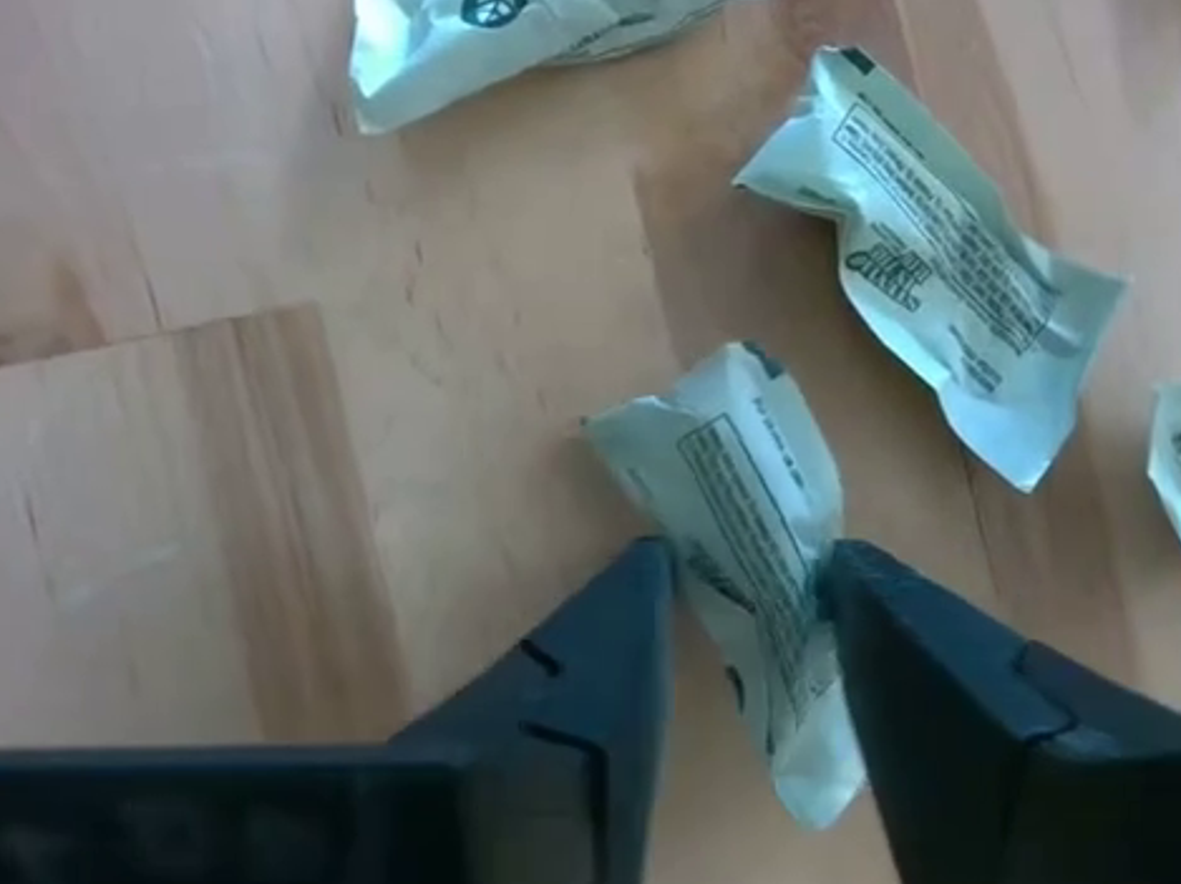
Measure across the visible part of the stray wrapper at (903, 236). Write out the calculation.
True size ≈ 5.5 cm
Edge pixels: (781, 127), (1077, 393)
Size in the image = √((1077 - 781)² + (393 - 127)²) = 398 px
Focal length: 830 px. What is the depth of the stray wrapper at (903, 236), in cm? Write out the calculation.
Distance = focal length · true size / size in the image = 830 · 5.5 / 398 = 11.5 cm
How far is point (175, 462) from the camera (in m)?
0.10
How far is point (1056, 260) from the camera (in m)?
0.12
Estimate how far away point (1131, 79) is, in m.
0.12
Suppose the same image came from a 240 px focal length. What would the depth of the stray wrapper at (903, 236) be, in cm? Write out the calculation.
Distance = focal length · true size / size in the image = 240 · 5.5 / 398 = 3.3 cm
